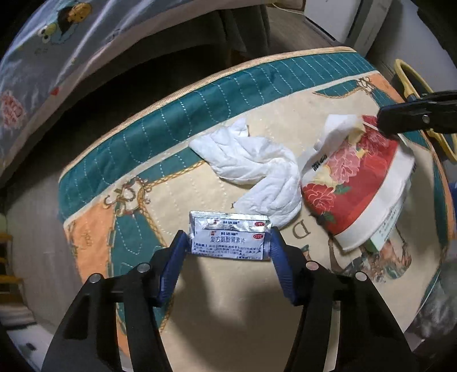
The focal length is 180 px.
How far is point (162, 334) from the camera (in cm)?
10.1
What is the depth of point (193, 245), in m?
0.119
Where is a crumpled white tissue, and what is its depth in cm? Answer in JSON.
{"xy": [257, 166], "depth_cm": 12.7}
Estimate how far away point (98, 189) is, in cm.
13.3
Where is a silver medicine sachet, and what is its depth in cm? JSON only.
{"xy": [230, 239], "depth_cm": 11.5}
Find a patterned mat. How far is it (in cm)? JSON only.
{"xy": [228, 314], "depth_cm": 10.8}
